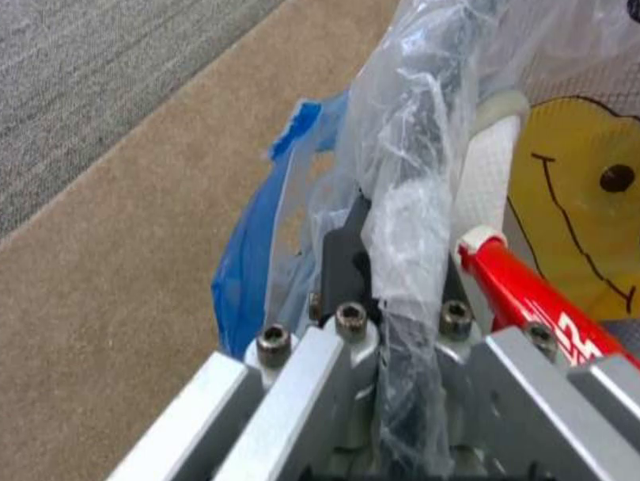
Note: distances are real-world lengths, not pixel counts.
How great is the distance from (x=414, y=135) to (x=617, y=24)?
0.11 meters

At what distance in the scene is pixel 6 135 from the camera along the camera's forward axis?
478mm

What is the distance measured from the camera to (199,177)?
1.693 feet

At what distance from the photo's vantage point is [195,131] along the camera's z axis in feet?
1.79

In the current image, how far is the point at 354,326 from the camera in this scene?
0.316ft

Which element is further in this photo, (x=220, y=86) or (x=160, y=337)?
(x=220, y=86)

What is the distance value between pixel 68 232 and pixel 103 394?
0.486 feet

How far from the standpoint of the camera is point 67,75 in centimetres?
53.8

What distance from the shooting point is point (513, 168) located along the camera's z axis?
8.50 inches

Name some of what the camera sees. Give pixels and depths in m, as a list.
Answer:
- crinkled bag (415, 135): 0.106 m

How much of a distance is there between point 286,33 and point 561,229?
585 mm

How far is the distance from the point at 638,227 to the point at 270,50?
1.921ft

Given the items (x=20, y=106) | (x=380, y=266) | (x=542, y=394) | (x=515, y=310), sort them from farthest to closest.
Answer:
(x=20, y=106) → (x=515, y=310) → (x=380, y=266) → (x=542, y=394)

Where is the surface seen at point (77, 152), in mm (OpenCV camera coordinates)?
(-299, -82, 489)

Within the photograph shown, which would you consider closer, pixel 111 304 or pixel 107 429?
pixel 107 429

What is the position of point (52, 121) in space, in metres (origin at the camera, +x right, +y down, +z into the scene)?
(-0.337, -0.113, 0.501)

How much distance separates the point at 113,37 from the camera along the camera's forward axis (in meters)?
0.59

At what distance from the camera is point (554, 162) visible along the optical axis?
0.20 metres
